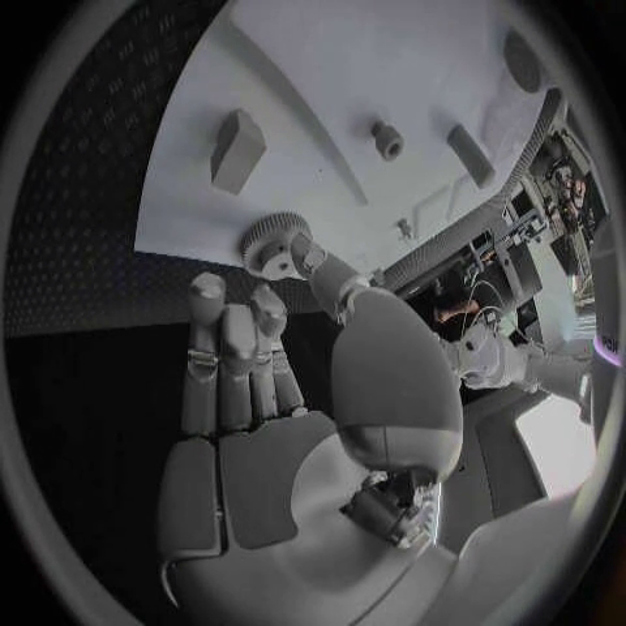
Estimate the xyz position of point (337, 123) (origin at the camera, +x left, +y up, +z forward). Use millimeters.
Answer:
(-13, 70, 62)

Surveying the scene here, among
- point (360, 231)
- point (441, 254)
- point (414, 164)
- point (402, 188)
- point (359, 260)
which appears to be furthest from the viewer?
point (441, 254)

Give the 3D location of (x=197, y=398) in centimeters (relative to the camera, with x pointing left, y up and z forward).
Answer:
(5.5, -3.4, 7.3)

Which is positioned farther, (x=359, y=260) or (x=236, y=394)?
(x=359, y=260)

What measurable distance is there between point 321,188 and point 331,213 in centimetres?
3.0

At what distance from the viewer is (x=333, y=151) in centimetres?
8.7

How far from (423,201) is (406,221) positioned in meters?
0.029

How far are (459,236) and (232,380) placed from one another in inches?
23.54

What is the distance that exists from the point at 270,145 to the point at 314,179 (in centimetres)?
3.8

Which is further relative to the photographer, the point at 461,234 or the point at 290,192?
the point at 461,234

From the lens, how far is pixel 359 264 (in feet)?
0.869

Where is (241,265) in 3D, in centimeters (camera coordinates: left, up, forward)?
(6.1, 3.5, 15.2)

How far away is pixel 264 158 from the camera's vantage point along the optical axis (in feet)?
0.251

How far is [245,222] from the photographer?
11.1cm

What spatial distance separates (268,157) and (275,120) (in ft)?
0.058

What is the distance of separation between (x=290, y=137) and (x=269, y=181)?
2.6cm

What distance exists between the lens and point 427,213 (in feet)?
0.587

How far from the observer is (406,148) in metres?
0.085

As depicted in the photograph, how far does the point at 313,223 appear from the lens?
142 mm

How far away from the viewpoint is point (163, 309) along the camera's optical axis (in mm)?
149

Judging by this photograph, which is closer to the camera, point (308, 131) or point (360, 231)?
point (308, 131)

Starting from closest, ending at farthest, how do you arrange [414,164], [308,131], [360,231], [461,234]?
[308,131] < [414,164] < [360,231] < [461,234]

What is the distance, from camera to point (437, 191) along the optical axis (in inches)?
6.01
